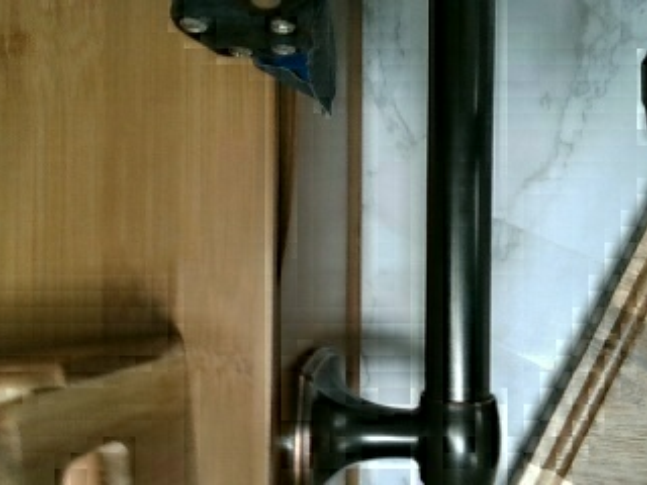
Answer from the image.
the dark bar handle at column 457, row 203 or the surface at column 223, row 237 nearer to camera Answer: The surface at column 223, row 237 is in front.
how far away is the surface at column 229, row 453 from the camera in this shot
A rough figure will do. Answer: Its depth is about 0.17 metres.
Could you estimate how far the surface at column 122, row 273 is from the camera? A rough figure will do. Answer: It's 0.17 metres away.
